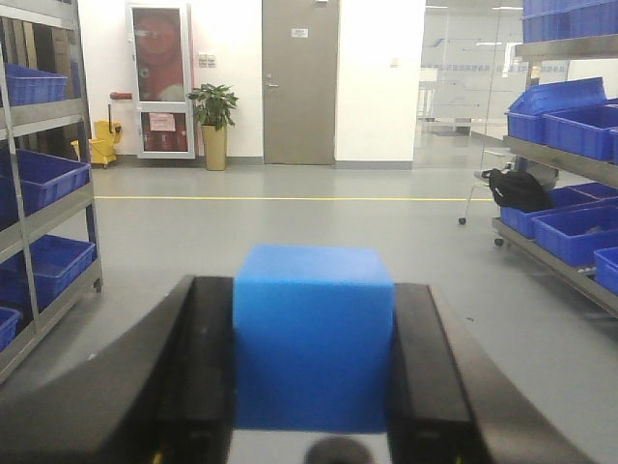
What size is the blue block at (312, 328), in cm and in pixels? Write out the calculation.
Physical size ≈ 3.8 cm
Edges: (309, 430), (315, 247)
Apparent size = √((315 − 309)² + (430 − 247)²) = 183 px
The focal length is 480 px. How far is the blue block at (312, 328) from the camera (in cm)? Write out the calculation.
Distance = focal length × physical size / apparent size = 480 × 3.8 / 183 = 10.0 cm
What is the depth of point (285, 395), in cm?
9.8
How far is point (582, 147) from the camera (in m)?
2.244
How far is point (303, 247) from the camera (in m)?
0.114
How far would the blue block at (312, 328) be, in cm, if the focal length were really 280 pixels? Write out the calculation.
Distance = focal length × physical size / apparent size = 280 × 3.8 / 183 = 5.8 cm
